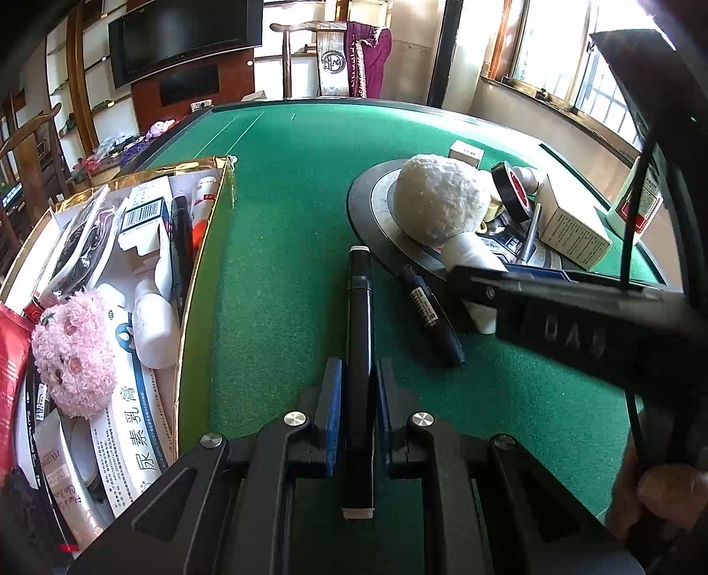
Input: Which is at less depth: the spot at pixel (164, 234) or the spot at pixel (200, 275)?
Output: spot at pixel (200, 275)
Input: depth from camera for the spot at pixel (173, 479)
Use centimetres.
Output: 4.8
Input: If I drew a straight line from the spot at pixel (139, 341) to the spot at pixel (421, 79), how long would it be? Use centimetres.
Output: 218.0
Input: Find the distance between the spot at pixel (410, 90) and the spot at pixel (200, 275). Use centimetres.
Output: 221.6
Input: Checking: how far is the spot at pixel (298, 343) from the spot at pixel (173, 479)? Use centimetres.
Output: 9.6
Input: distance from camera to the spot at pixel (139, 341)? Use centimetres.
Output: 9.8
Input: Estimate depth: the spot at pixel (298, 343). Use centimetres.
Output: 13.9
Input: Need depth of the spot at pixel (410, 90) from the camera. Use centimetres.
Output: 158.4
